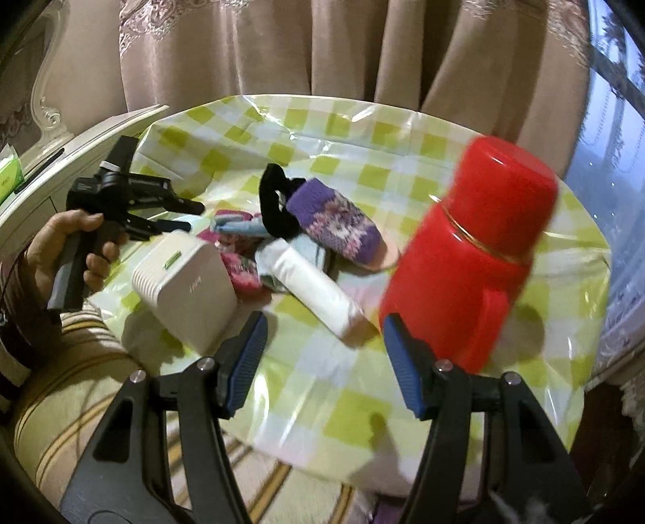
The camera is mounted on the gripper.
- Which would the camera see as farther away: the point at 512,199 or the checked tablecloth located at 403,169?
- The checked tablecloth located at 403,169
- Give me the range from the camera to the point at 451,235. In inches, please. A rough figure will do.
- 6 inches
- Any idea how far the checked tablecloth located at 403,169 is from the point at 479,328 (inches)? A rough figure will do.
- 17 inches
